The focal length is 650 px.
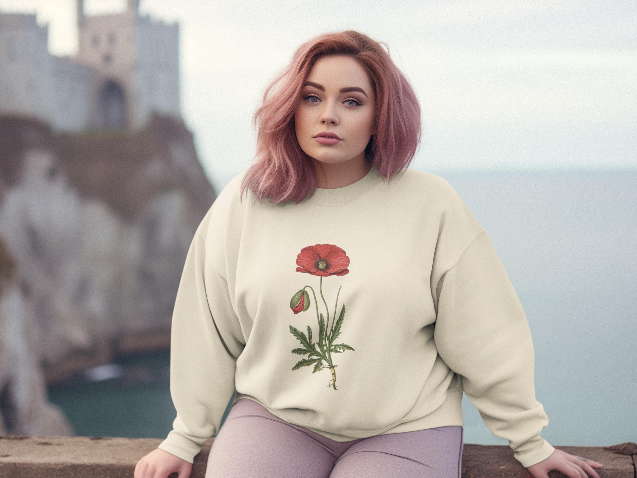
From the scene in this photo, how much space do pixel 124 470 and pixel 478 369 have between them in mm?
851

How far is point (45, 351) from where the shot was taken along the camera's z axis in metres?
22.3

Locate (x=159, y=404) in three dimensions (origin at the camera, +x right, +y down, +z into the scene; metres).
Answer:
(-6.08, 6.34, 24.92)

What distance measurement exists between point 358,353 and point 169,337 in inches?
1103

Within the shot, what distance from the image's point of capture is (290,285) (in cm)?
136

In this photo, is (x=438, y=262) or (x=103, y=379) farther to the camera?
(x=103, y=379)

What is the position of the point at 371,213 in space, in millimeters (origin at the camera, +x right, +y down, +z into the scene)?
(114, -55, 1393)

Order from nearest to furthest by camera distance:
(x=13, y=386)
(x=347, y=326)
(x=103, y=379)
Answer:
(x=347, y=326), (x=13, y=386), (x=103, y=379)

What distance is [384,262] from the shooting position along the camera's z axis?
134cm

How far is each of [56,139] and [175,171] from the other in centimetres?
481

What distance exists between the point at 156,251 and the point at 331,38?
25814mm

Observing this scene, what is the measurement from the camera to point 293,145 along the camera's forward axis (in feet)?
4.73

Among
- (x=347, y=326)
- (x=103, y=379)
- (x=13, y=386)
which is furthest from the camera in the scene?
(x=103, y=379)

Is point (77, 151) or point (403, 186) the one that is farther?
point (77, 151)

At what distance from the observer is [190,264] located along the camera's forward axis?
1.50 m

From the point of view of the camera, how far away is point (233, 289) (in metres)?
1.43

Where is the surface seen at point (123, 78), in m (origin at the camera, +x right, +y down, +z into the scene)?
(-8.24, -6.78, 27.46)

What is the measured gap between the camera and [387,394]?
1.34 m

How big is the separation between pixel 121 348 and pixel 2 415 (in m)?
11.7

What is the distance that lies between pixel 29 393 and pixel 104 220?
10.8 m

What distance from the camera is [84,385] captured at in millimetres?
23506

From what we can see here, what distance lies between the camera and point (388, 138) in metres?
1.39

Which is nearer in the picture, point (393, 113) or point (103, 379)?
point (393, 113)
